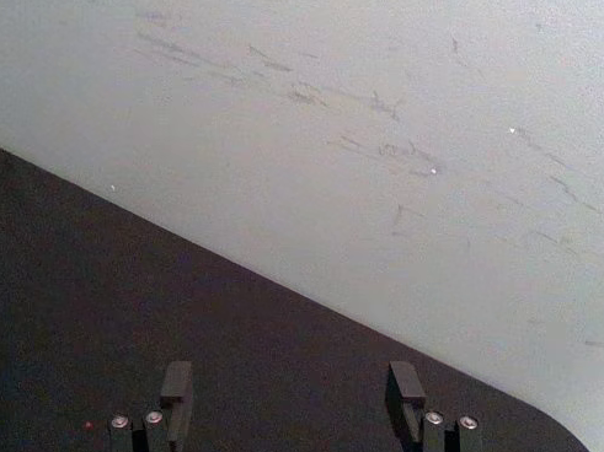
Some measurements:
Operator: From the camera's point of view, which is nearer: point 597,329 or point 27,249?
Robot: point 27,249
Operator: Quick one: depth of point 76,17? Don't use digits.
Robot: forty-one centimetres
Operator: Is it point 364,263 or point 477,57 that's farther from the camera?
Robot: point 364,263
Operator: How far from the camera would you say point 32,210 is? Don't use digits.
Robot: thirty-nine centimetres
